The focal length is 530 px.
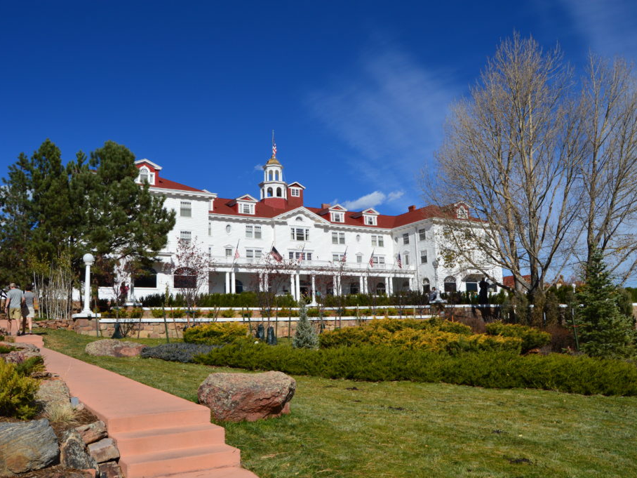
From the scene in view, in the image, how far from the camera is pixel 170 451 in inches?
212

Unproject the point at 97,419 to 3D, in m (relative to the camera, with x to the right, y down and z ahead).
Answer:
(-2.41, 1.97, 5.77)

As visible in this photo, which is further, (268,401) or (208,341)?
(208,341)

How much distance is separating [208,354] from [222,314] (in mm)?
10041

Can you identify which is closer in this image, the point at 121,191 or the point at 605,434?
the point at 605,434

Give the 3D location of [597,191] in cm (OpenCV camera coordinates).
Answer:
(1203, -206, 2316)

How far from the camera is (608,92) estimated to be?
23330mm

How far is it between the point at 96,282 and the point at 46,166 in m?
6.68

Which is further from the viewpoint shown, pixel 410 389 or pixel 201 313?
pixel 201 313

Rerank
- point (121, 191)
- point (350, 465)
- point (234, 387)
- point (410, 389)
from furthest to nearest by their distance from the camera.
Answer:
point (121, 191)
point (410, 389)
point (234, 387)
point (350, 465)

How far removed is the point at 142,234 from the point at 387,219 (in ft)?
106

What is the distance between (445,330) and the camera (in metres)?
15.7

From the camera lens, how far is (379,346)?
1267 centimetres

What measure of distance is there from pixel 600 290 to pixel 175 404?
38.6 ft

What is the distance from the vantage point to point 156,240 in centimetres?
2676

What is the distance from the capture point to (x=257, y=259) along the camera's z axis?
42.8 m

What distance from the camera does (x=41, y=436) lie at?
4684 mm

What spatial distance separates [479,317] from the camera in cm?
2578

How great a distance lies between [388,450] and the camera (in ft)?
19.2

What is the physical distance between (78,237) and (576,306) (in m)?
22.0

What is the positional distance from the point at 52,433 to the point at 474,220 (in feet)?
74.7

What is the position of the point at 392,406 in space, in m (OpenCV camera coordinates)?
(1.14, 2.57, 8.19)

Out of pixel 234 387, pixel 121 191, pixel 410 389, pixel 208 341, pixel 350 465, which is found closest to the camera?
pixel 350 465
